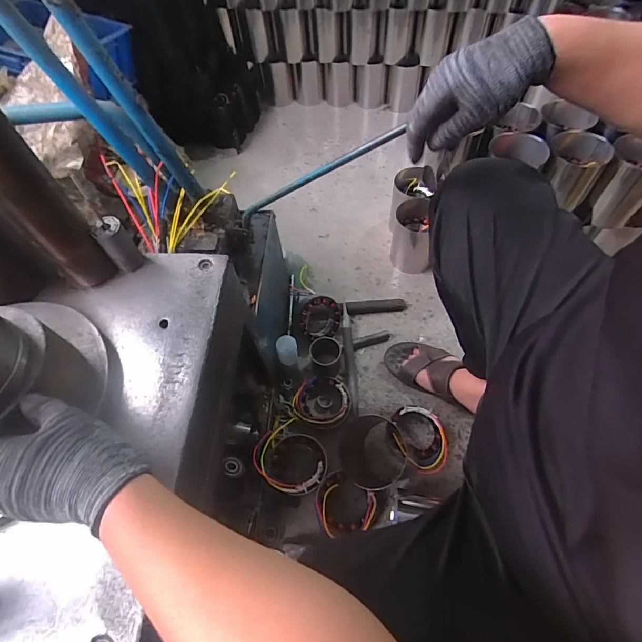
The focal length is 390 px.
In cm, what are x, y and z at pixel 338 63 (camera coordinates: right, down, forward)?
(6.2, -93.6, 141.2)

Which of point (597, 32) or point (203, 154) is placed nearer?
point (597, 32)

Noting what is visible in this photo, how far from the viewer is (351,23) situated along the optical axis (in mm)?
1299

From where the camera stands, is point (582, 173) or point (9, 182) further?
point (582, 173)

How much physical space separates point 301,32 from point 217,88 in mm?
347

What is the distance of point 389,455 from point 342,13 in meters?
1.370

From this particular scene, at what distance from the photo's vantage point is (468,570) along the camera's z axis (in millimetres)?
360

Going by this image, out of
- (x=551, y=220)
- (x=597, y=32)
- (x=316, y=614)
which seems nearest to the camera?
(x=316, y=614)

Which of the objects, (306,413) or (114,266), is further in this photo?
(306,413)

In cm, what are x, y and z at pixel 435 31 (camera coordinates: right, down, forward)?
(37.6, -94.6, 127.2)

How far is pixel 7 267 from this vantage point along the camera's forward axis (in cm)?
50.1

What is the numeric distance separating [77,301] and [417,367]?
0.665m

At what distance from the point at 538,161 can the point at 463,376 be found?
1.618ft

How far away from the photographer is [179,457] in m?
0.414

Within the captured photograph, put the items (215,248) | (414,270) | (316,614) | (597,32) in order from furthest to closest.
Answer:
(414,270), (215,248), (597,32), (316,614)

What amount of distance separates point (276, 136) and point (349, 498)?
50.48 inches

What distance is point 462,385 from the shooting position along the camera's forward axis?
80.1 centimetres

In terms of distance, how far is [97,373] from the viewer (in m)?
0.449

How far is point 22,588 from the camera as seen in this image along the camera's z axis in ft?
1.191

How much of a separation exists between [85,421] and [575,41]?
22.10 inches

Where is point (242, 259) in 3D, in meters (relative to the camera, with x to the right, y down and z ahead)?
(-0.162, -0.126, 0.799)

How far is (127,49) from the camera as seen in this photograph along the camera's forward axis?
3.614ft

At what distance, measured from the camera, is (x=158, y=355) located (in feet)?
1.571
